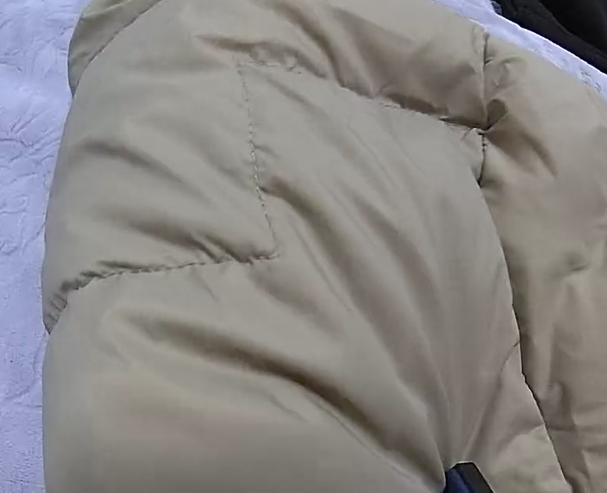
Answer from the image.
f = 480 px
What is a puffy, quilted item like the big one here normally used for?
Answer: It is normally used to keep someone warm.
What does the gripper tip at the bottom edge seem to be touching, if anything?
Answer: It seems to be touching the shiny beige padded fabric.
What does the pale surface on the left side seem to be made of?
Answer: Soft, textured fabric
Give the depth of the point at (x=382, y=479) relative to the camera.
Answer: The point at (x=382, y=479) sits about 3.1 inches away.
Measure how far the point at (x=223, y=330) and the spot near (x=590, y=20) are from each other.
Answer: Roughly 23.8 inches.
